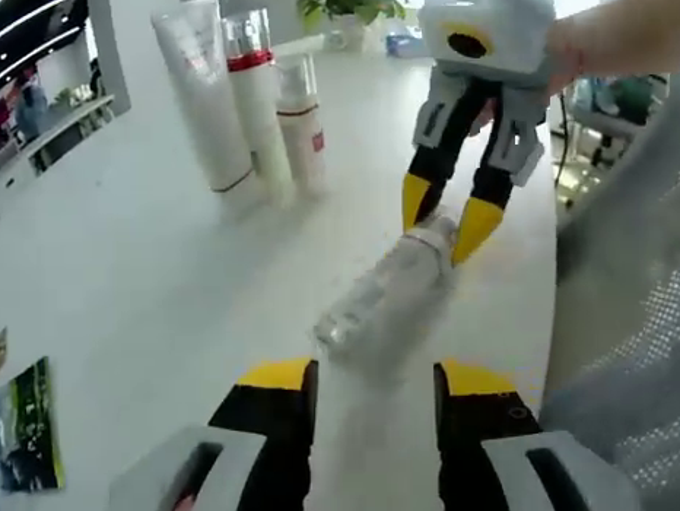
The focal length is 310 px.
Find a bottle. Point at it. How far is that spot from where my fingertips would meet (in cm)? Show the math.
Where the fingertips would meet: at (371, 340), depth ≈ 12.4 cm
Bottle: at (296, 107), depth ≈ 21.3 cm
Forward = object depth - fingertip depth = 21.3 - 12.4 = 8.9 cm
Right of the fingertips ≈ -5.7 cm
Down from the fingertips ≈ -13.5 cm
Distance = sqrt(forward^2 + right^2 + down^2) = sqrt(8.9^2 + (-5.7)^2 + (-13.5)^2) = 17.1 cm
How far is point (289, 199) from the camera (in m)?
0.272
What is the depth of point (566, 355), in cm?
14.3
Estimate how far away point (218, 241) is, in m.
0.234
